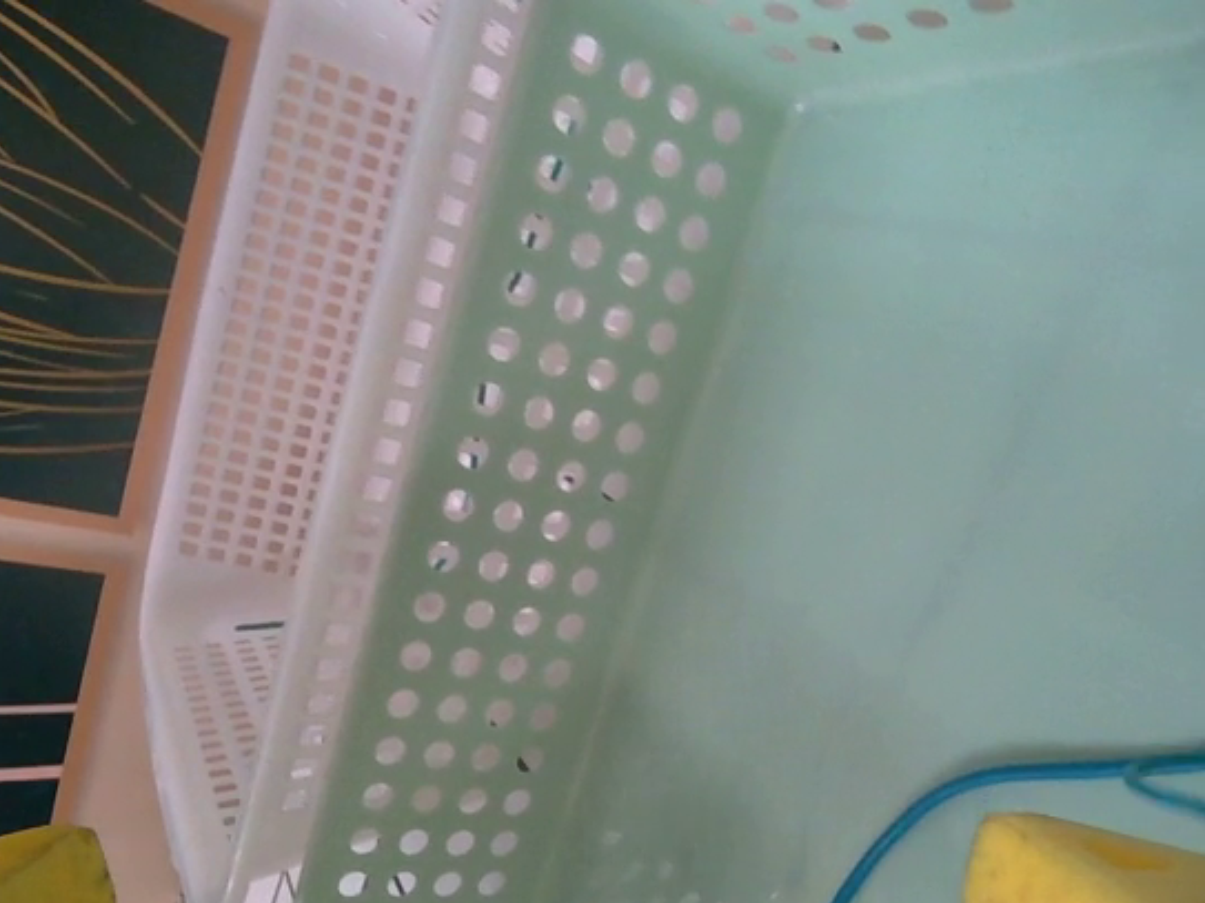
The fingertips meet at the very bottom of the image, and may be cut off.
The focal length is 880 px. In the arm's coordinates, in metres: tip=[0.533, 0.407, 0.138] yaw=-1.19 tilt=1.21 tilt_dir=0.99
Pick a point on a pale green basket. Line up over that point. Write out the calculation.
Pale green basket: pixel (791, 393)
Going straight down, the gripper lands at: (1092, 877)
Error right in the picture ≈ -0.042 m
Error up in the picture ≈ 0.119 m
Picture right, in the arm's axes = (cos(yaw), sin(yaw)) = (cos(-1.19), sin(-1.19)) = (0.372, -0.928)
Picture up, in the arm's axes = (-sin(yaw), cos(yaw)) = (0.928, 0.372)
Move = error right × picture right + error up × picture up = -0.042 × (0.372, -0.928) + 0.119 × (0.928, 0.372) = (0.095, 0.083) m
Target = tip + move = (0.533, 0.407) + (0.095, 0.083) = (0.628, 0.490) m
Distance to move = √(0.095² + 0.083²) = 0.126 m
Lined up already (within 0.02 m)? 0.126 ≥ 0.02, so no
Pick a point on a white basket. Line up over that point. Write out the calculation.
White basket: pixel (342, 65)
Going straight down, the gripper lands at: (1092, 877)
Error right in the picture ≈ -0.199 m
Error up in the picture ≈ 0.362 m
Picture right, in the arm's axes = (cos(yaw), sin(yaw)) = (cos(-1.19), sin(-1.19)) = (0.372, -0.928)
Picture up, in the arm's axes = (-sin(yaw), cos(yaw)) = (0.928, 0.372)
Move = error right × picture right + error up × picture up = -0.199 × (0.372, -0.928) + 0.362 × (0.928, 0.372) = (0.262, 0.319) m
Target = tip + move = (0.533, 0.407) + (0.262, 0.319) = (0.795, 0.726) m
Distance to move = √(0.262² + 0.319²) = 0.413 m
Lined up already (within 0.02 m)? 0.413 ≥ 0.02, so no
